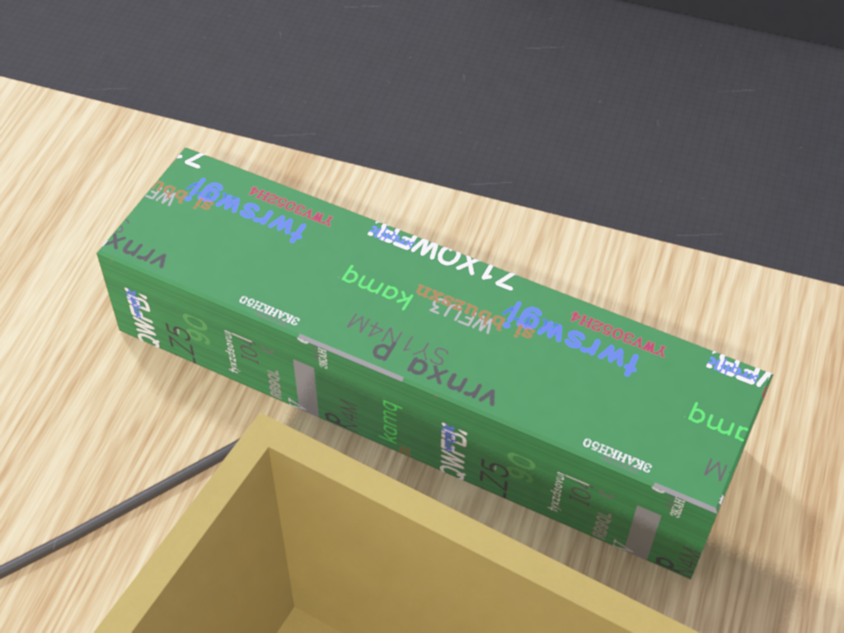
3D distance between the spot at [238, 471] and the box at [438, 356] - 85 mm
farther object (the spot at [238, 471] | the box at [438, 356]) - The box at [438, 356]
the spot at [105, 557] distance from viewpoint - 347 mm
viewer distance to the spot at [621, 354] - 342 mm
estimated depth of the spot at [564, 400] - 333 mm
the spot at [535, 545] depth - 350 mm
